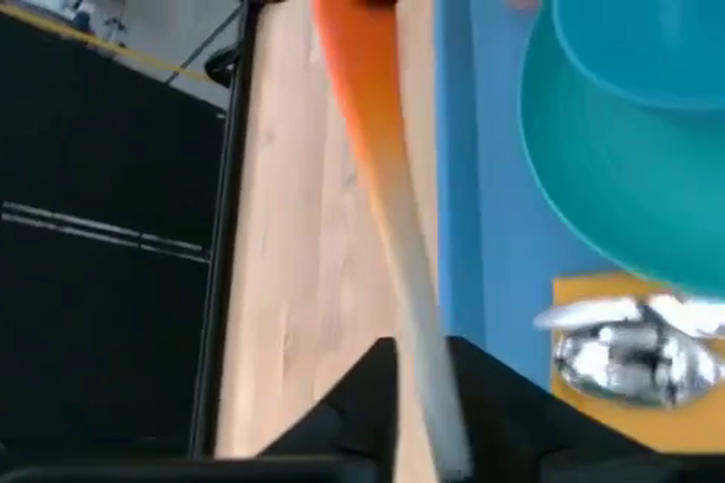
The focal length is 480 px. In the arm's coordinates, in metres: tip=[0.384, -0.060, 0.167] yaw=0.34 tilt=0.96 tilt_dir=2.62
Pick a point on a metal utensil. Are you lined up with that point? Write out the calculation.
Metal utensil: pixel (708, 317)
Going straight down, the gripper lands at: (625, 389)
Gap right in the image ≈ 0.038 m
Gap up in the image ≈ 0.029 m
Image right, in the arm's axes = (cos(yaw), sin(yaw)) = (cos(0.34), sin(0.34)) = (0.943, 0.333)
Image up, in the arm's axes = (-sin(yaw), cos(yaw)) = (-0.333, 0.943)
Move = gap right × image right + gap up × image up = 0.038 × (0.943, 0.333) + 0.029 × (-0.333, 0.943) = (0.026, 0.040) m
New position = tip + move = (0.384, -0.060) + (0.026, 0.040) = (0.410, -0.020) m
Length of the move = √(0.026² + 0.040²) = 0.048 m
Lined up (within 0.02 m)? 0.048 ≥ 0.02, so no
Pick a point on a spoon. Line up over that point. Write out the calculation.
Spoon: pixel (636, 364)
Going straight down, the gripper lands at: (625, 389)
Gap right in the image ≈ 0.007 m
Gap up in the image ≈ 0.010 m
Image right, in the arm's axes = (cos(yaw), sin(yaw)) = (cos(0.34), sin(0.34)) = (0.943, 0.333)
Image up, in the arm's axes = (-sin(yaw), cos(yaw)) = (-0.333, 0.943)
Move = gap right × image right + gap up × image up = 0.007 × (0.943, 0.333) + 0.010 × (-0.333, 0.943) = (0.003, 0.012) m
New position = tip + move = (0.384, -0.060) + (0.003, 0.012) = (0.387, -0.048) m
Length of the move = √(0.003² + 0.012²) = 0.012 m
Lined up before moving (within 0.02 m)? 0.012 < 0.02, so yes
